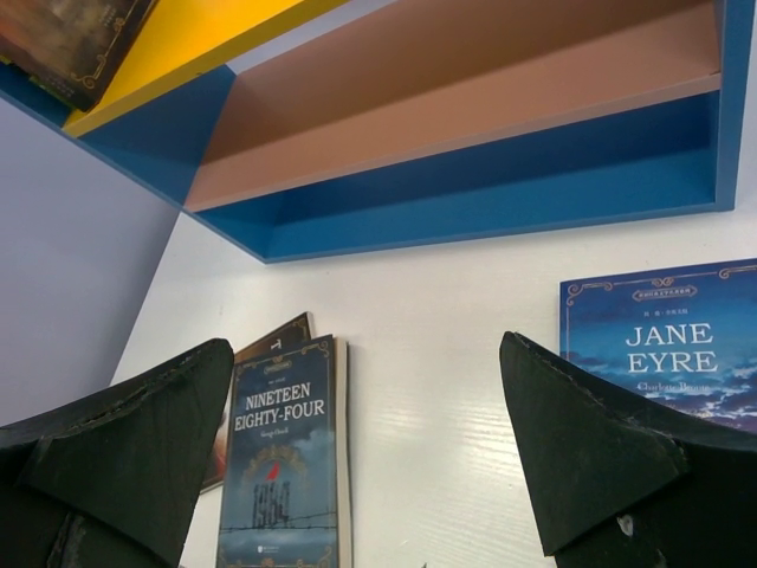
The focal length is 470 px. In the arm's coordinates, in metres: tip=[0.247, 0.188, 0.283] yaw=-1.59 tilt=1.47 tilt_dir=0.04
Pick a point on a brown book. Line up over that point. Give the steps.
Brown book: pixel (296, 331)
Going straight down, the gripper lands at: (569, 479)
Error right in the picture: about -0.253 m
Error up in the picture: about 0.181 m
Picture right, in the arm's axes = (cos(yaw), sin(yaw)) = (cos(-1.59), sin(-1.59)) = (-0.019, -1.000)
Picture up, in the arm's axes = (-sin(yaw), cos(yaw)) = (1.000, -0.019)
Move = error right * picture right + error up * picture up = -0.253 * (-0.019, -1.000) + 0.181 * (1.000, -0.019) = (0.186, 0.250) m
Target = tip + move = (0.247, 0.188) + (0.186, 0.250) = (0.433, 0.438) m
Distance to move = sqrt(0.186^2 + 0.250^2) = 0.312 m
Lined up already (within 0.02 m)? 0.312 >= 0.02, so no
